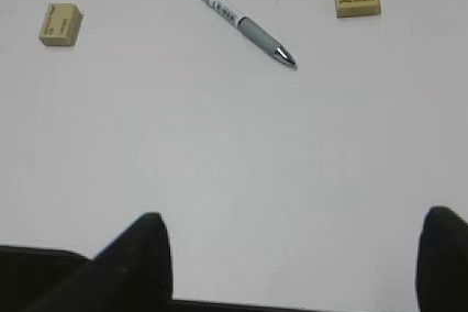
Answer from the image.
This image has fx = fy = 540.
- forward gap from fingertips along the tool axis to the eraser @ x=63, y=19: 31.4 centimetres
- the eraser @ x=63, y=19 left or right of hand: left
